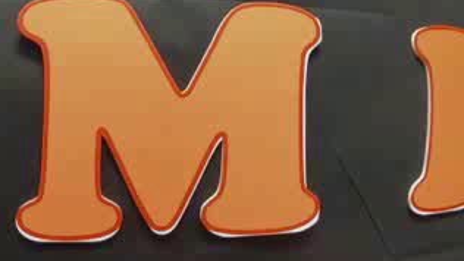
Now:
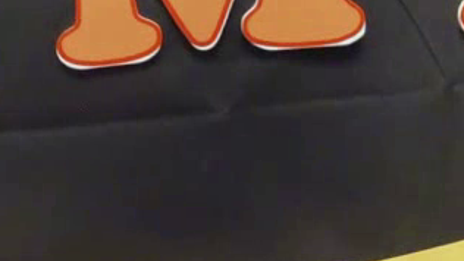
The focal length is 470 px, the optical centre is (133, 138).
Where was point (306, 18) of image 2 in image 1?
[263, 207]
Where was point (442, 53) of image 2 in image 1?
[389, 231]
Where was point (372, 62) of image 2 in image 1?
[321, 243]
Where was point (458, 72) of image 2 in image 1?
[403, 248]
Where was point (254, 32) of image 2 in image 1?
[212, 220]
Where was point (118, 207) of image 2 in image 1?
out of view
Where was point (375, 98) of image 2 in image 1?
out of view
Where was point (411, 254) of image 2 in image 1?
out of view
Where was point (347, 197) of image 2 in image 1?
out of view
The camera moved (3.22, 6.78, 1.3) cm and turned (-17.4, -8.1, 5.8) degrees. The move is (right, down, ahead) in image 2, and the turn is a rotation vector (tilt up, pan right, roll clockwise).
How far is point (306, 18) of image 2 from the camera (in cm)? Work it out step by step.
Same point in image 1: (263, 207)
Lens distortion: too large to triangulate
Depth by eye ≈ 53.9 cm
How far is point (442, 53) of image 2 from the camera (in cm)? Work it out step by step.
Same point in image 1: (389, 231)
Lens distortion: too large to triangulate
Depth by eye ≈ 54.2 cm
